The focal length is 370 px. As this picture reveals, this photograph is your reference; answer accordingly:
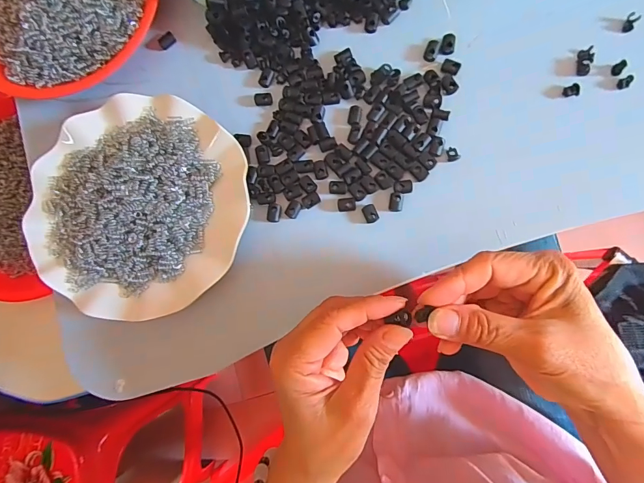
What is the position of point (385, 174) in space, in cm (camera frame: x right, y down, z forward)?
(5.2, -5.5, 30.3)

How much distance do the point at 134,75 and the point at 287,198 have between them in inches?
7.12

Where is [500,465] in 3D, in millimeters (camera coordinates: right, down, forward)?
(137, 172, 282)

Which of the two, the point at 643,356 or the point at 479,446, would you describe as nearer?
the point at 479,446

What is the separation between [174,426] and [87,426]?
0.528 m

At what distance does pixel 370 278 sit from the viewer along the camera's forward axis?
0.313 metres

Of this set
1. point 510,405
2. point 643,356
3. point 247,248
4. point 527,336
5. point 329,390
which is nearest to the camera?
point 527,336

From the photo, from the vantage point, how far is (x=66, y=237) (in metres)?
0.298

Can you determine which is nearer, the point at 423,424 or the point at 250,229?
the point at 250,229

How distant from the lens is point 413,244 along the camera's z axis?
0.300m

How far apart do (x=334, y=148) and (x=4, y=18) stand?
323 millimetres

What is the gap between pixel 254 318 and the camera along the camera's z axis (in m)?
0.320

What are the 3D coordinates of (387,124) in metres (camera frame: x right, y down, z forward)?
(0.055, -0.098, 0.306)

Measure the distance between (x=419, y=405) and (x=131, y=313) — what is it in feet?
0.927

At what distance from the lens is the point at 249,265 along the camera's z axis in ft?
0.977

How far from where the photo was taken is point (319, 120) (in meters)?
0.311

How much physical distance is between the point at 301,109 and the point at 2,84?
258 millimetres

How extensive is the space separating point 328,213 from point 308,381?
14.3 centimetres

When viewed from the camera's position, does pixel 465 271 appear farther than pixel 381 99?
No

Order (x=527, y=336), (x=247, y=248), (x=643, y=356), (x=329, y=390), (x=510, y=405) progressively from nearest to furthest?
(x=527, y=336) → (x=329, y=390) → (x=247, y=248) → (x=510, y=405) → (x=643, y=356)

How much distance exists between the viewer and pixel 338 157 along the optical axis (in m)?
0.307

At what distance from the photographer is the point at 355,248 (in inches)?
12.20

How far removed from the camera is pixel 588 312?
0.202 m
